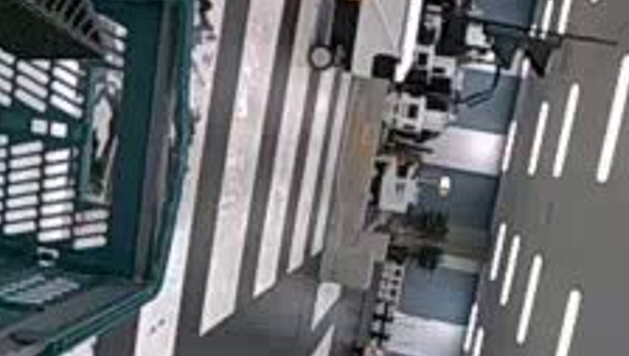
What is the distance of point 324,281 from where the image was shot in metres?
7.082

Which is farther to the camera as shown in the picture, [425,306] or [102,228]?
[425,306]

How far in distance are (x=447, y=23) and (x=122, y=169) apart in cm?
944.7

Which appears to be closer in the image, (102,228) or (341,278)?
(102,228)

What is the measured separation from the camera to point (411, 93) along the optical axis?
29.357 feet

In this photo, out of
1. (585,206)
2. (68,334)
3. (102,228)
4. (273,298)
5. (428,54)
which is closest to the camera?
(68,334)

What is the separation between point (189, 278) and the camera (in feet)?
9.571

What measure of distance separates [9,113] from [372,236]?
25.485 feet

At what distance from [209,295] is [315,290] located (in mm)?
3511

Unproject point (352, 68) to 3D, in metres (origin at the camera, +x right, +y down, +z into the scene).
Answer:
(0.268, -0.760, 4.328)

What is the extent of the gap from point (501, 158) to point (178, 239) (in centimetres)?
1262.3

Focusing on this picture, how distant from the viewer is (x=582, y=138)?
7.184 meters

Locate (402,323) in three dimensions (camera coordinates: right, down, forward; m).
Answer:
(2.180, 3.607, 14.743)

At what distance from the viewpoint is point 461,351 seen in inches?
563.37

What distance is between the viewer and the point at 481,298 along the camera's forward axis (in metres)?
13.114

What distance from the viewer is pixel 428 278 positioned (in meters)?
14.617

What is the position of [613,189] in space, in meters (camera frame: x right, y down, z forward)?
(2.781, 0.108, 5.597)

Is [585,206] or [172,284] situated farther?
[585,206]

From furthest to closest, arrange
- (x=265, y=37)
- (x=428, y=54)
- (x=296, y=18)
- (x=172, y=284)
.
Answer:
(x=428, y=54) → (x=296, y=18) → (x=265, y=37) → (x=172, y=284)

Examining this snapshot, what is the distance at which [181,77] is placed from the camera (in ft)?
1.272

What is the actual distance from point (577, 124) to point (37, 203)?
26.675 feet

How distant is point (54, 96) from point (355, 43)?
4.076 meters

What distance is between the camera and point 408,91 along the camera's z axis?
8953 millimetres
